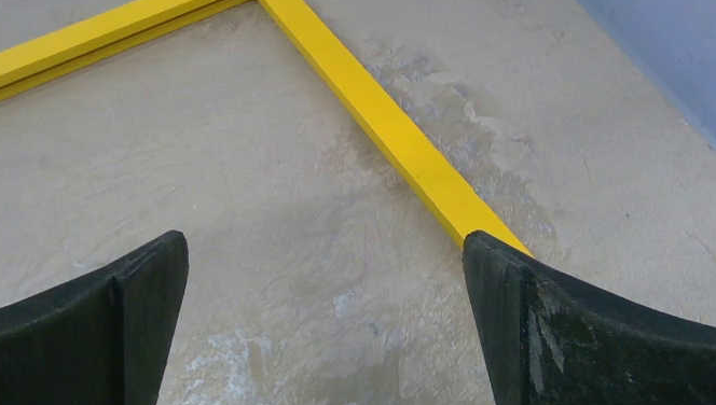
the surface at x=627, y=283 depth - 22.1 cm
farther from lens, the surface at x=547, y=395 or the surface at x=70, y=212 - the surface at x=70, y=212
camera-to-surface at x=482, y=133 distance - 25.9 cm
depth to the surface at x=481, y=64 - 28.5 cm
the surface at x=522, y=38 distance from viewpoint - 29.7 cm
